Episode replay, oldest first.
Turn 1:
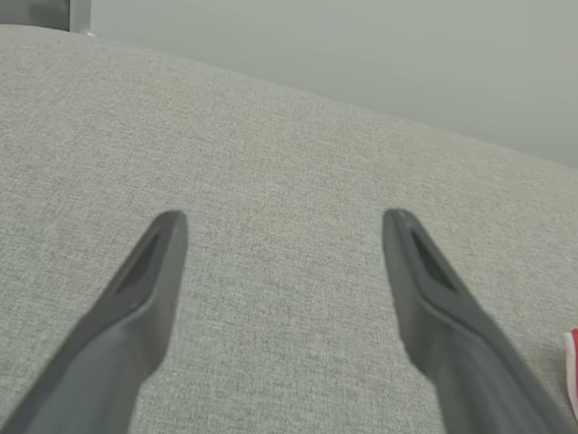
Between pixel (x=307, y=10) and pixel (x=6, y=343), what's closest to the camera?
pixel (x=6, y=343)
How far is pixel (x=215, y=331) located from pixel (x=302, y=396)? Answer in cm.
4.9 centimeters
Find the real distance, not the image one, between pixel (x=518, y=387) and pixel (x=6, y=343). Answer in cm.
20.4 centimeters
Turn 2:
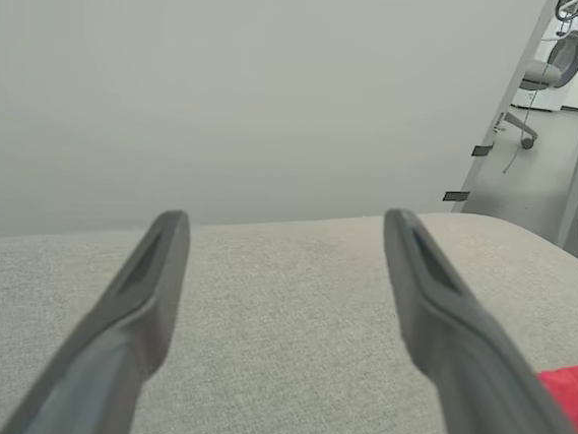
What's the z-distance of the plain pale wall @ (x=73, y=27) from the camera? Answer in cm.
49.3 centimeters
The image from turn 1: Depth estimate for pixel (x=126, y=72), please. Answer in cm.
39.9 centimeters
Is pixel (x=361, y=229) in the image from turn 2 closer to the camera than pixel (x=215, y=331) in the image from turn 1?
no
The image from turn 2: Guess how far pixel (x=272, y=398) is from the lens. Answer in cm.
27.9 centimeters
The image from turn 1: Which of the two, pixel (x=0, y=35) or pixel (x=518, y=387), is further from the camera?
pixel (x=0, y=35)
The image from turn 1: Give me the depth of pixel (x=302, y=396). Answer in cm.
22.4 centimeters
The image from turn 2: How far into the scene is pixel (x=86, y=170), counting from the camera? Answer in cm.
57.9 centimeters
